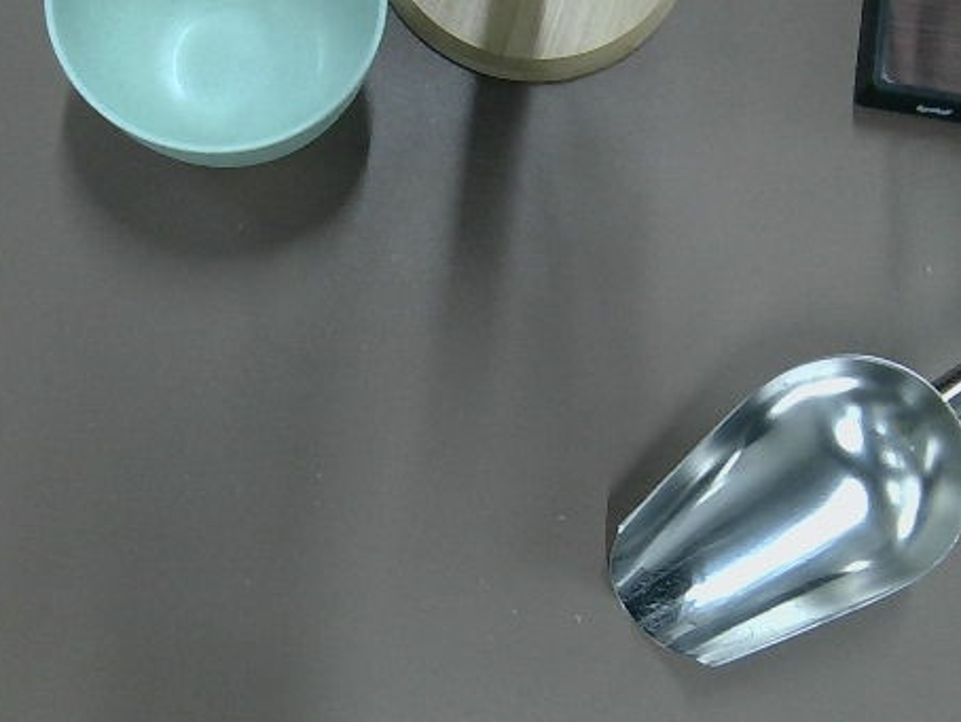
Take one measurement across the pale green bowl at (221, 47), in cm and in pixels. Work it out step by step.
Physical size ≈ 12.6 cm
Edge pixels: (53, 48), (377, 48)
Apparent size = 377 − 53 = 324 px
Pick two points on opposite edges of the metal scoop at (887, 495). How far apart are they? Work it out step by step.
Physical size ≈ 9.4 cm
Edge pixels: (826, 358), (922, 575)
Apparent size = √((922 − 826)² + (575 − 358)²) = 237 px
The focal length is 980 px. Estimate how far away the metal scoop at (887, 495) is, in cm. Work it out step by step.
Distance from the camera = focal length × physical size ÷ apparent size = 980 × 9.4 ÷ 237 = 38.9 cm
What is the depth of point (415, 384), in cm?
42.6
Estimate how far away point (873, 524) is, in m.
0.402
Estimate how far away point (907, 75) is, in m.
0.447
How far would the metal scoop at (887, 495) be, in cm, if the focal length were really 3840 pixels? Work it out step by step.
Distance from the camera = focal length × physical size ÷ apparent size = 3840 × 9.4 ÷ 237 = 152.3 cm
